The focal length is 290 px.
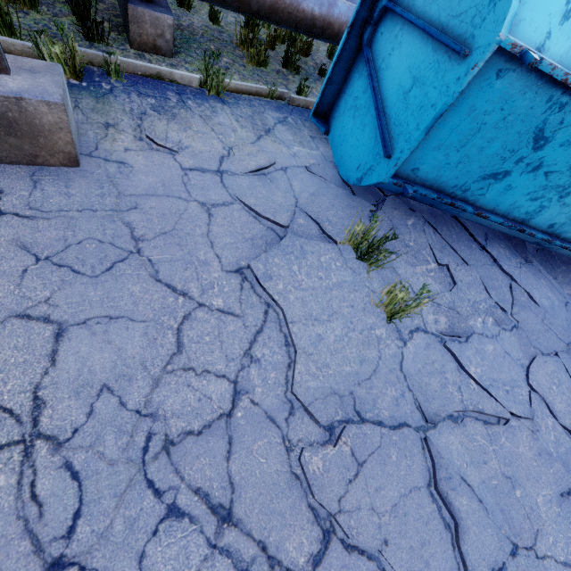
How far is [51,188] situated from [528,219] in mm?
5234

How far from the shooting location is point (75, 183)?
8.28 ft

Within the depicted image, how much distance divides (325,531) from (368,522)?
30 cm

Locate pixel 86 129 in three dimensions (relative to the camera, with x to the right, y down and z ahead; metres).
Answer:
(-2.04, -1.60, 2.93)

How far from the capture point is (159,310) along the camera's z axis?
7.09 feet

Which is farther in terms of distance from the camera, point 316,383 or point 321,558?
point 316,383

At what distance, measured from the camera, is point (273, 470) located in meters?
1.84

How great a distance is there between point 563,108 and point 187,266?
3.58 m

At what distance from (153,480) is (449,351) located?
9.21 ft

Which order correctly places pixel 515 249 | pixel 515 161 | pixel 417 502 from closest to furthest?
pixel 417 502
pixel 515 161
pixel 515 249

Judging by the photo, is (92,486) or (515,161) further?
(515,161)

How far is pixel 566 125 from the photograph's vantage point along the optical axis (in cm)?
264

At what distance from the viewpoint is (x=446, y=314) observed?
3232 millimetres

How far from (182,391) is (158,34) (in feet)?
16.1

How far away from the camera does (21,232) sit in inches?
83.7

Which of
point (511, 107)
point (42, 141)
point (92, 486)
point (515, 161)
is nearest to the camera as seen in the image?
point (92, 486)

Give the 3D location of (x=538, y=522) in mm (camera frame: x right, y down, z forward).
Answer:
(1985, 1859, 2240)

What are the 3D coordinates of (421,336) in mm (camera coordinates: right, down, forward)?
(1408, 531, 2955)

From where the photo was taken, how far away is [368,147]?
3512 mm

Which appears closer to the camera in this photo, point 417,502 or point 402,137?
point 417,502

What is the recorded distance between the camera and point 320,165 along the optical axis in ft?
13.2

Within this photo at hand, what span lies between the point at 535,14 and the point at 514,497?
3700 mm

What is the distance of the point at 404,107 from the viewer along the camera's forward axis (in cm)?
295
